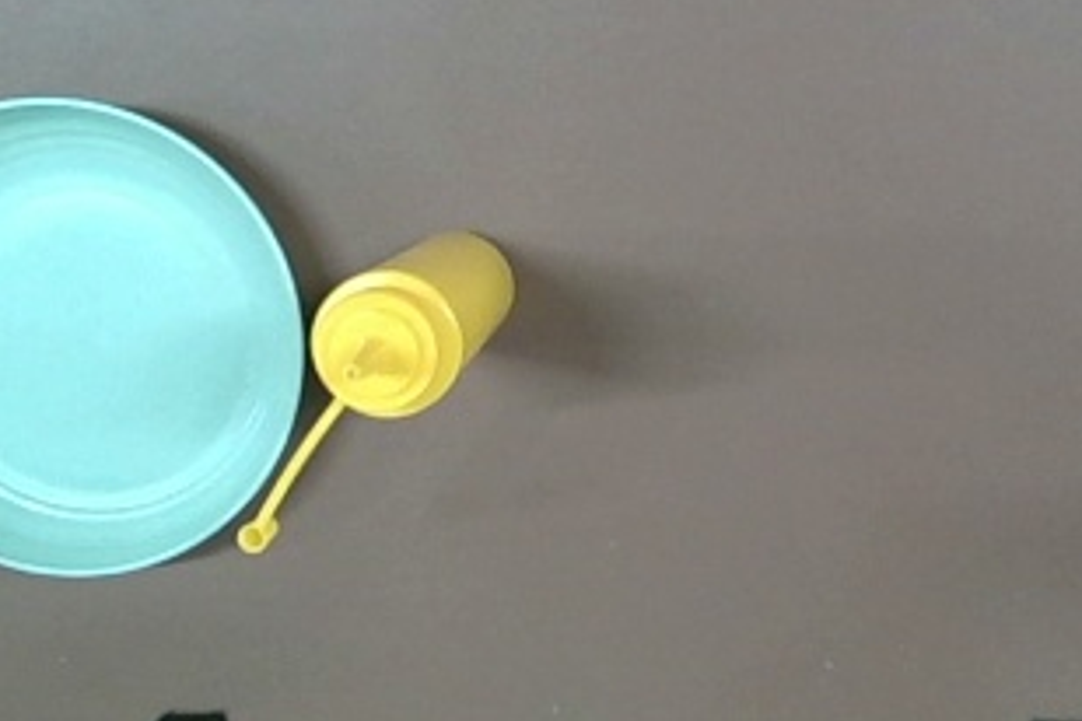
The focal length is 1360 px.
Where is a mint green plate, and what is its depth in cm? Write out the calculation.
Pixel: (57, 295)
Edge pixels: (59, 99), (59, 572)
Span in pixels = 572 − 99 = 473 px
Real span ≈ 19.6 cm
Distance from the camera = focal length × real span ÷ span in pixels = 1360 × 19.6 ÷ 473 = 56.4 cm
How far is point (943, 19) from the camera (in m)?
0.550
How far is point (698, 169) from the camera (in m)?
0.559
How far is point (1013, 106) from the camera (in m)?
0.555
